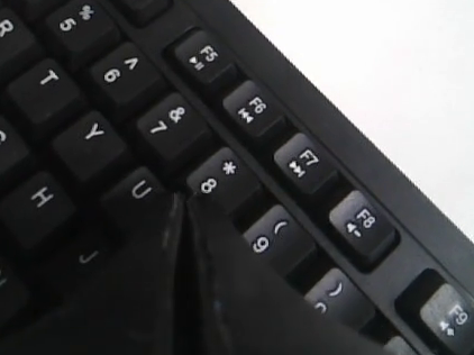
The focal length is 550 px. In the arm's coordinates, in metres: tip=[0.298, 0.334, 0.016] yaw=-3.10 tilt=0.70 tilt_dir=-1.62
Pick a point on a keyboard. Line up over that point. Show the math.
Keyboard: pixel (34, 70)
Going straight down, the gripper lands at: (180, 264)
Gap right in the picture ≈ -0.038 m
Gap up in the picture ≈ 0.048 m
Picture right, in the arm's axes = (cos(yaw), sin(yaw)) = (cos(-3.10), sin(-3.10)) = (-0.999, -0.042)
Picture up, in the arm's axes = (-sin(yaw), cos(yaw)) = (0.042, -0.999)
Move = gap right * picture right + gap up * picture up = -0.038 * (-0.999, -0.042) + 0.048 * (0.042, -0.999) = (0.040, -0.046) m
Target = tip + move = (0.298, 0.334) + (0.040, -0.046) = (0.338, 0.288) m
Distance to move = sqrt(0.040^2 + (-0.046)^2) = 0.061 m
Lined up already (within 0.02 m)? 0.061 >= 0.02, so no
